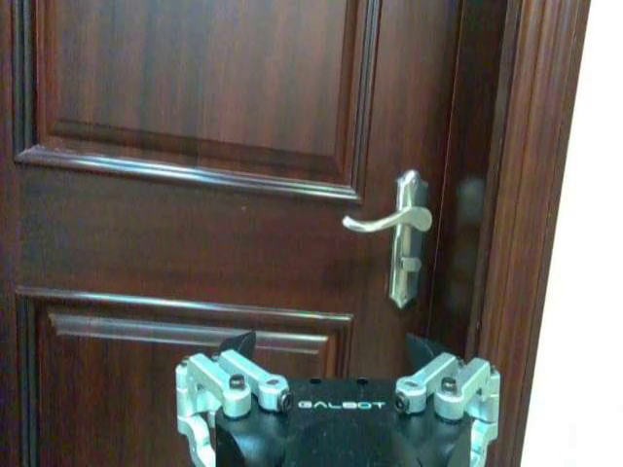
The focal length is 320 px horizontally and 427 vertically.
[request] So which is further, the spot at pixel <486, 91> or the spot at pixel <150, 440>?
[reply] the spot at pixel <150, 440>
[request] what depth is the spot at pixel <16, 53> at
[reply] 38.1 cm
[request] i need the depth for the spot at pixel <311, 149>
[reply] 42.6 cm
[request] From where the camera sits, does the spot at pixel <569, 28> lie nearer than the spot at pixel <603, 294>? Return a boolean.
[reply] true
